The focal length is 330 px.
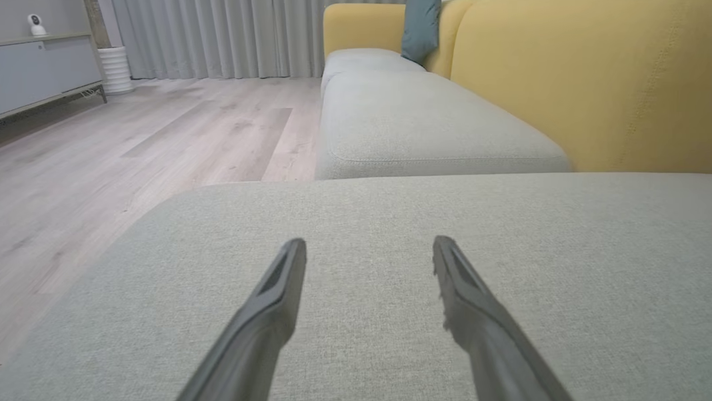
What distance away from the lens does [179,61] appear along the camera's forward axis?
3541 mm

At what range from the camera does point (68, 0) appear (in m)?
2.626

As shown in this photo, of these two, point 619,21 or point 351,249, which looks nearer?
point 351,249

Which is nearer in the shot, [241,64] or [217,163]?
[217,163]

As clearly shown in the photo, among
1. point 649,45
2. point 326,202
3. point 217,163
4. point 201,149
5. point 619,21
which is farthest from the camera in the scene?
point 201,149

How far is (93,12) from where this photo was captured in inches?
107.37

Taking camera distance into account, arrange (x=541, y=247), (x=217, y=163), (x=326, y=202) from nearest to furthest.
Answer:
(x=541, y=247), (x=326, y=202), (x=217, y=163)

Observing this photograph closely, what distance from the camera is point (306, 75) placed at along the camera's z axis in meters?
3.692

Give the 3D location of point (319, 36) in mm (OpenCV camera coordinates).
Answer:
(-379, -1725, 3526)

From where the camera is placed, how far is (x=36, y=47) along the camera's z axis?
1962mm

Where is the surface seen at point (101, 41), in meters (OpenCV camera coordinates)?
(-2.137, -1.338, 2.789)

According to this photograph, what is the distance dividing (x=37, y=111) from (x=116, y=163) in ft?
5.135

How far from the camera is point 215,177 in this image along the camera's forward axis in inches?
54.43

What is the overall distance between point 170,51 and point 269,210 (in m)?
3.915

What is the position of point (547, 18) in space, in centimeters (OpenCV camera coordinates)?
(51.1, -48.7, 86.0)

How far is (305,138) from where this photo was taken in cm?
183.0

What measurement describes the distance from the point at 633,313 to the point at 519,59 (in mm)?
941

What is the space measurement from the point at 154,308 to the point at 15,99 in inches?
95.47

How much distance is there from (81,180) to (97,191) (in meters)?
0.165

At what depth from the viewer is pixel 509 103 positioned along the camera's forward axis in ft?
3.374

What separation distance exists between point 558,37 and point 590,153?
0.324 metres

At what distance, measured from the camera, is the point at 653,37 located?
561mm
